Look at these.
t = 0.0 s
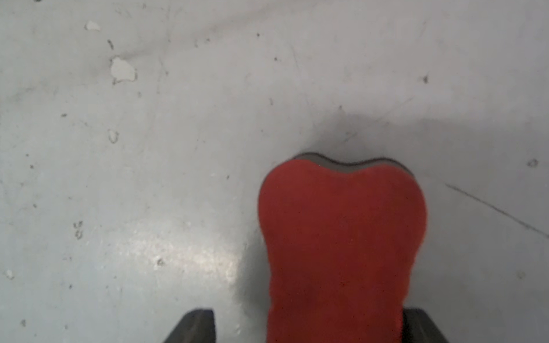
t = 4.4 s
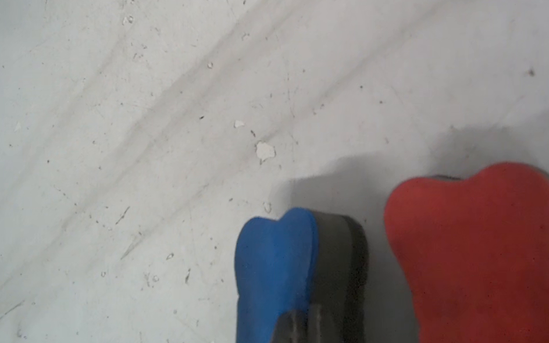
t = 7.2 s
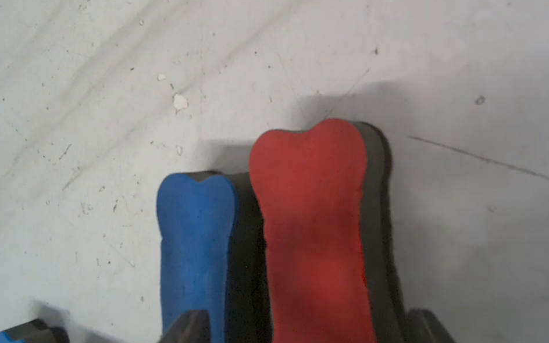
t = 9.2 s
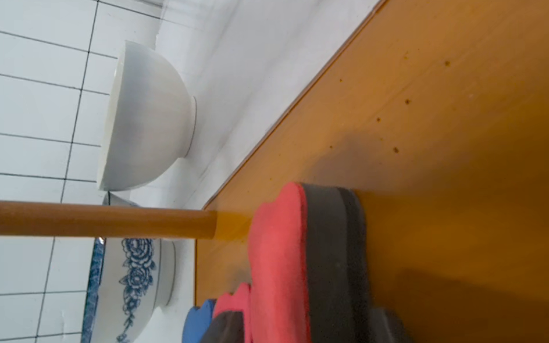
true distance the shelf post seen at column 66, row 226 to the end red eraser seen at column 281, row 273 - 0.142 m
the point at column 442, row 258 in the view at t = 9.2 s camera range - 0.092 m
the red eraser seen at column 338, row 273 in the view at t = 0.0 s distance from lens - 0.085 m
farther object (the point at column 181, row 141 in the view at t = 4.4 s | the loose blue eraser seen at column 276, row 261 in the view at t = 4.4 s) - the point at column 181, row 141 in the view at t = 4.4 s
